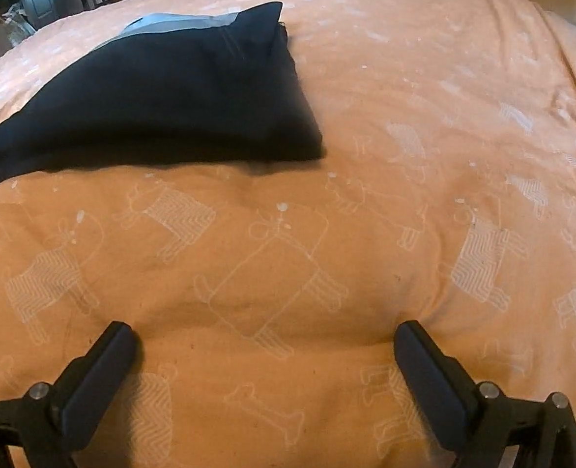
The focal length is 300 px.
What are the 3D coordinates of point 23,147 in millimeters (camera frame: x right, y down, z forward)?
(-206, -74, 166)

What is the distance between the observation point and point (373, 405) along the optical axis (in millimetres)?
102

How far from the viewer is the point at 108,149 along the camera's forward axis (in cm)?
18.1

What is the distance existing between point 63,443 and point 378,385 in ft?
0.364

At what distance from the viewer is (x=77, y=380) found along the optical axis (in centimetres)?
6.9

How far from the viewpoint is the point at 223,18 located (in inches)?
11.40

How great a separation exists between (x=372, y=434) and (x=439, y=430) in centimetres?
3.0

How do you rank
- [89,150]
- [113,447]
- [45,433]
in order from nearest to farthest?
[45,433], [113,447], [89,150]

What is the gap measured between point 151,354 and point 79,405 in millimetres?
47

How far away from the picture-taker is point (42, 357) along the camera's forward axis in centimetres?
9.9

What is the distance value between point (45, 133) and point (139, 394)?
0.667ft

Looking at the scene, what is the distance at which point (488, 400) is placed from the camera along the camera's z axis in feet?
0.211

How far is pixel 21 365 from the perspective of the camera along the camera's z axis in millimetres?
93

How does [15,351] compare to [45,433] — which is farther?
[15,351]

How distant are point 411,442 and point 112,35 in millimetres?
677

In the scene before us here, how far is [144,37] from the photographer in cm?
23.0

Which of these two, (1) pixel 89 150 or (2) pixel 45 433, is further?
(1) pixel 89 150

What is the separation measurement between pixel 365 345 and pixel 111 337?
0.332 feet

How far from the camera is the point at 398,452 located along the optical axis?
0.291 ft

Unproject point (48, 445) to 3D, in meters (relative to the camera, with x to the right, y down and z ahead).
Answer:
(-0.057, 0.050, 0.042)

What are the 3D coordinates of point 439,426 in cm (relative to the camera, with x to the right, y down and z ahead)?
(4.9, 5.9, 7.3)

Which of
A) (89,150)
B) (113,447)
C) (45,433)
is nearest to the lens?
(45,433)
